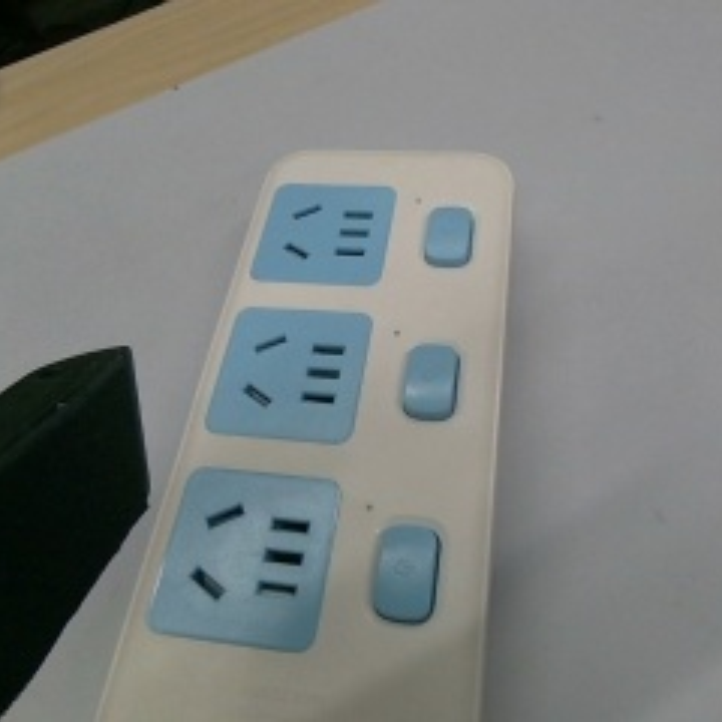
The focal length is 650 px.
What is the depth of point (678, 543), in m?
0.152
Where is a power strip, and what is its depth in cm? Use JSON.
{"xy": [305, 618], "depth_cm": 12.4}
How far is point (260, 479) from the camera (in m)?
0.138
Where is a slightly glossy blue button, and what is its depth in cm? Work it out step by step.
Position in the image: (404, 591)
Endpoints: (401, 620), (411, 524)
Apparent span = √((411 − 401)² + (620 − 524)²) = 97 px
Actual span ≈ 1.8 cm
Distance from the camera = focal length × actual span / apparent span = 650 × 1.8 / 97 = 12.1 cm
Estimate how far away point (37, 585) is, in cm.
7.0
